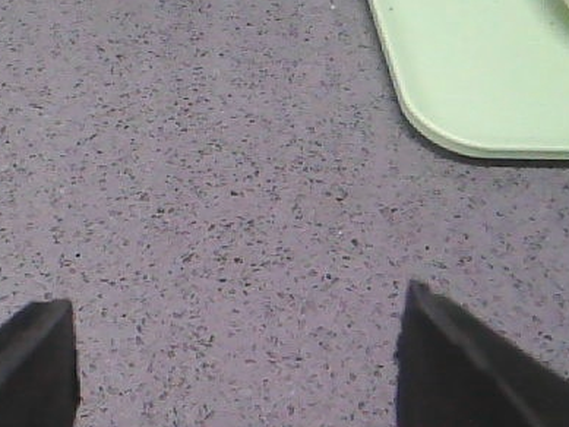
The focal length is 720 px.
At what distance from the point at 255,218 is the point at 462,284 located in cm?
8.4

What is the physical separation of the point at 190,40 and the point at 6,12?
0.094 metres

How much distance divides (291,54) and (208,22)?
4.8 centimetres

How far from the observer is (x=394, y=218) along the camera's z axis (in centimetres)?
29.9

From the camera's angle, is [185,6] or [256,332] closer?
[256,332]

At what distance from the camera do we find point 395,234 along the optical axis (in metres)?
0.294

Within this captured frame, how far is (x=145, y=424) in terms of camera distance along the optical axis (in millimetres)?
230

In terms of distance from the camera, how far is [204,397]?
0.239 m

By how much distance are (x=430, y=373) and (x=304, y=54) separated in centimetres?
27.5

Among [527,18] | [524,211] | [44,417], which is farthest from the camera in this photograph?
[527,18]

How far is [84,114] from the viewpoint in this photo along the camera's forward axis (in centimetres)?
31.2

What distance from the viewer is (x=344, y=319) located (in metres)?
0.265

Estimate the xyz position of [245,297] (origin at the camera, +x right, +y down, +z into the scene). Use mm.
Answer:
(-15, 31, 264)

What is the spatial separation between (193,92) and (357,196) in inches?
3.63

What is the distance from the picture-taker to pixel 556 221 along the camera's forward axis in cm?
31.2

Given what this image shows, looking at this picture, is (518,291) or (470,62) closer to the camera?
(518,291)

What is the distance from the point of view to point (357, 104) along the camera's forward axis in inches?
13.45

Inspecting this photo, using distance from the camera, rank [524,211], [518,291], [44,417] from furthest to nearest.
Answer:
[524,211], [518,291], [44,417]

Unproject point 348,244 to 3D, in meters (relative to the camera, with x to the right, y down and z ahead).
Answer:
(0.025, 0.012, 0.287)

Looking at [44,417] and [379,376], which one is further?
[379,376]

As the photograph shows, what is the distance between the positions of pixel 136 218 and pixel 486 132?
0.167 m

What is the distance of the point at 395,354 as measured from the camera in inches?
10.21

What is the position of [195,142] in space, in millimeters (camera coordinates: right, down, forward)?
(-39, -31, 311)
